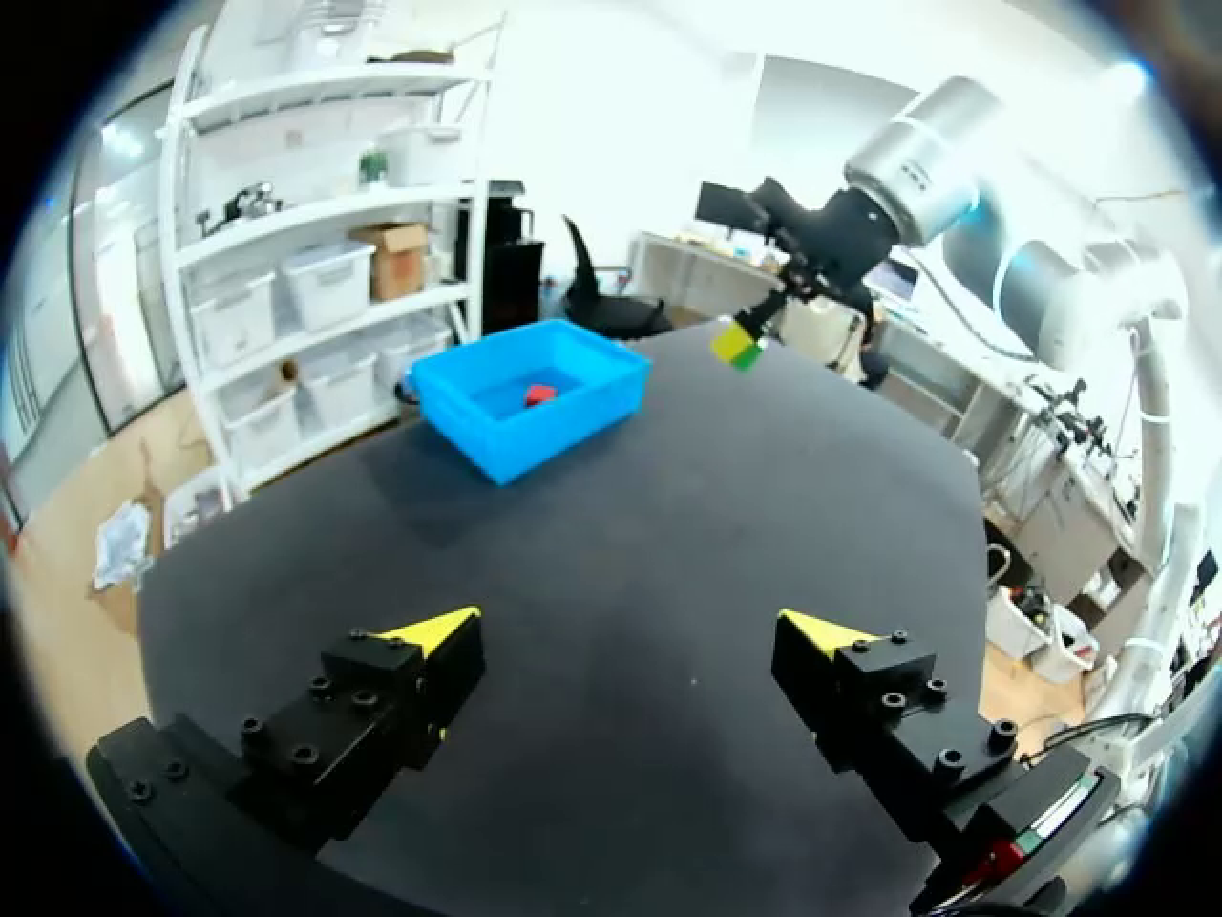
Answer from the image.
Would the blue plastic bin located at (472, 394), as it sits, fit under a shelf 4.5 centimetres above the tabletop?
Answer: no
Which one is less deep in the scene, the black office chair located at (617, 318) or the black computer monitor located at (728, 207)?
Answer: Looks like the black office chair.
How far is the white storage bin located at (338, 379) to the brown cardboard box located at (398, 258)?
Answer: About 46.7 centimetres, straight-line.
